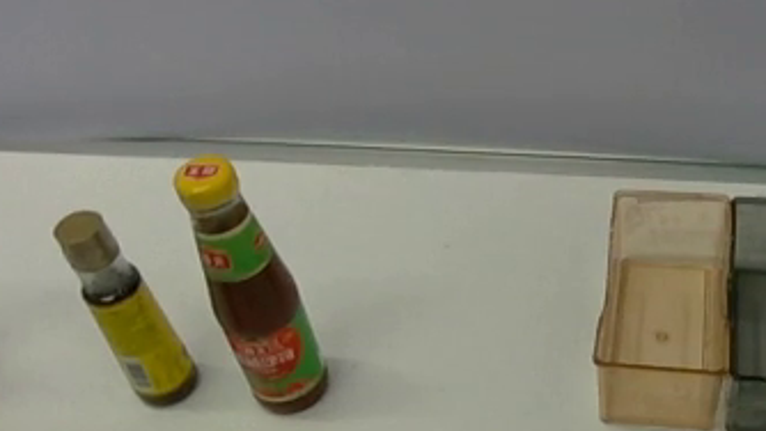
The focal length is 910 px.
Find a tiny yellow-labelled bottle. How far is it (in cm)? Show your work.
Pixel: (152, 356)
Edges: (97, 322), (150, 293)
Apparent size = sqrt((150 - 97)**2 + (322 - 293)**2) = 60 px
Real size ~ 3.6 cm
Distance = focal length * real size / apparent size = 910 * 3.6 / 60 = 54.6 cm
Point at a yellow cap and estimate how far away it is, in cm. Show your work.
Pixel: (207, 184)
Edges: (175, 183), (237, 183)
Apparent size = 237 - 175 = 62 px
Real size ~ 3.3 cm
Distance = focal length * real size / apparent size = 910 * 3.3 / 62 = 48.4 cm
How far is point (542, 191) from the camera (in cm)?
73.7
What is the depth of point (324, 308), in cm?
66.9
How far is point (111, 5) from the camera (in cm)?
74.2
